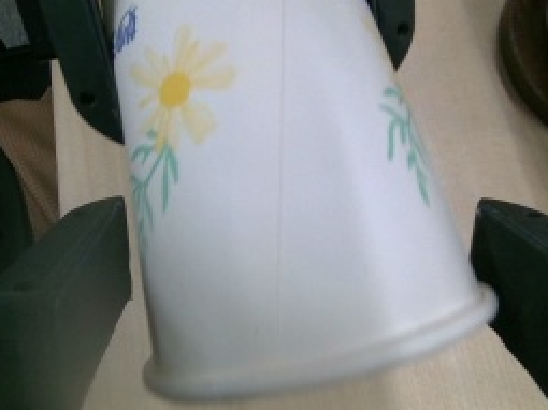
Input: What is the depth value of the paper cup located at x=286, y=164? (Unit: mm) Tell me briefly.
Output: 70 millimetres or so.
Input: camera to the spot at x=69, y=320 distance pls
(Unit: mm) Tell me briefly.
Output: Estimated at 66 millimetres.
Input: Give me the direct distance from the spot at x=278, y=9 to the paper cup located at x=286, y=164. (Unit: mm) Tell me briefly.
Output: Estimated: 26 millimetres.
Input: Is it the case that the spot at x=362, y=400 lies farther from the camera than the spot at x=37, y=9? Return a boolean.
Output: True
Input: Determine the distance from the spot at x=69, y=320 to the spot at x=136, y=116. (Unit: mm) Tell me briefly.
Output: The distance is about 35 millimetres.
Input: How far away from the viewer does the spot at x=136, y=116 sit? (Unit: mm) Tell me briefly.
Output: Its depth is about 80 millimetres.
Input: What depth would a depth sensor at the camera report for the spot at x=9, y=142? (Unit: mm) Tell me briefly.
Output: Roughly 293 millimetres from the viewpoint.
